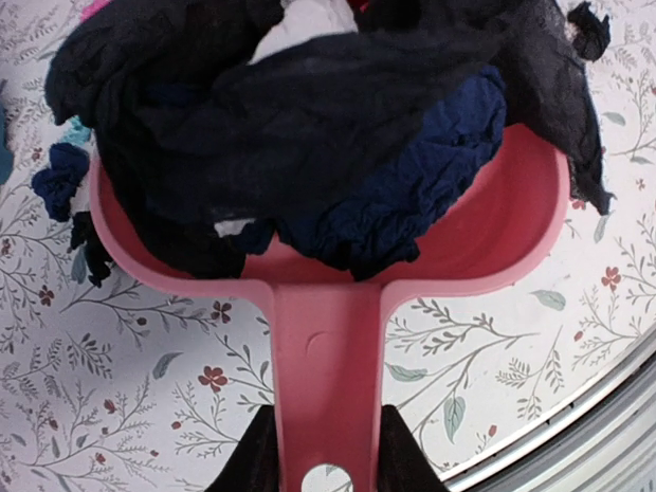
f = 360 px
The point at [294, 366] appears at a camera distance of three inches.
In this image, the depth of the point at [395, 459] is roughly three inches.
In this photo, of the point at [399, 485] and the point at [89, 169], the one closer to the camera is the point at [399, 485].
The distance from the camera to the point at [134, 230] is three inches.
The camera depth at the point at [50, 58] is ten inches.
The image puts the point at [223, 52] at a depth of three inches.
